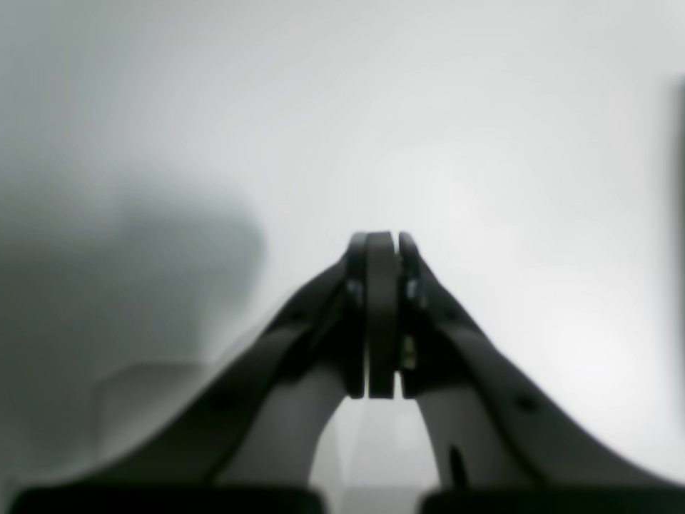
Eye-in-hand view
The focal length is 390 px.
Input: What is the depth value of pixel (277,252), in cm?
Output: Looks like 18.2 centimetres.
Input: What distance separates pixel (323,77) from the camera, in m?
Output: Pixel (323,77) sits about 0.186 metres away.
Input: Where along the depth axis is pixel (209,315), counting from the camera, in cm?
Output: 18.2 centimetres from the camera.
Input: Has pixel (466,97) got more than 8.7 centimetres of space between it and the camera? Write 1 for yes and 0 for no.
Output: 1
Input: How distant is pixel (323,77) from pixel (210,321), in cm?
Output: Close to 12.5 centimetres.
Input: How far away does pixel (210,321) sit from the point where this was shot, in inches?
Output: It's 7.1 inches away.
